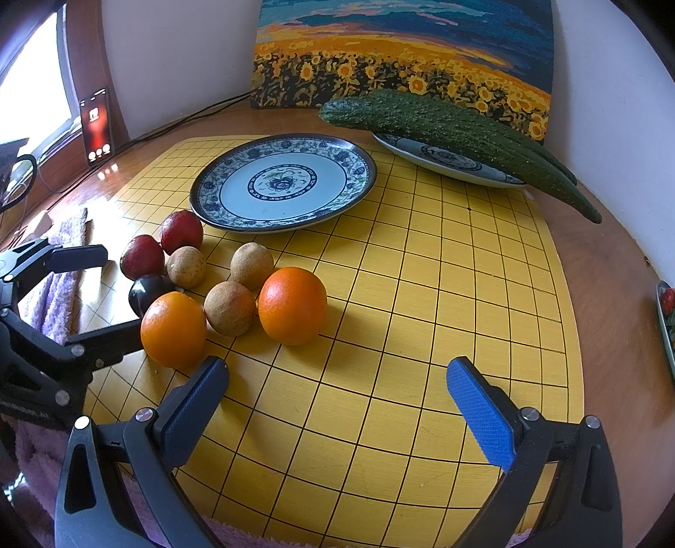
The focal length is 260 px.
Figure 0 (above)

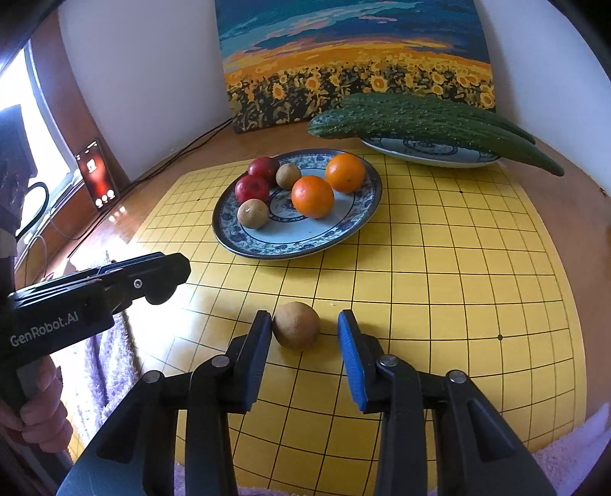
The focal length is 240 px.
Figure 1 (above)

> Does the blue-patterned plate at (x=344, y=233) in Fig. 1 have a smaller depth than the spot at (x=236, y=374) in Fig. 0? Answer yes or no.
No.
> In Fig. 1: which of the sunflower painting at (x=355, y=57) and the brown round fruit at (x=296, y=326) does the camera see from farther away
The sunflower painting.
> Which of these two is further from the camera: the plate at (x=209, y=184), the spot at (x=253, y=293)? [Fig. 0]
The plate at (x=209, y=184).
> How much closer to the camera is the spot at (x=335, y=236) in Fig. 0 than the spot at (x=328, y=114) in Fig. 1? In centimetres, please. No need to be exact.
4 centimetres.
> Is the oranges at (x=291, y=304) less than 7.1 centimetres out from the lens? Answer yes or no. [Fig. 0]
No.
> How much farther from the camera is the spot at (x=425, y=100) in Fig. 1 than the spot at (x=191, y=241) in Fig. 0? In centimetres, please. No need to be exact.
7 centimetres.
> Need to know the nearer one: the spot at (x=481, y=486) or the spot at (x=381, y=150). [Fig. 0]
The spot at (x=481, y=486).
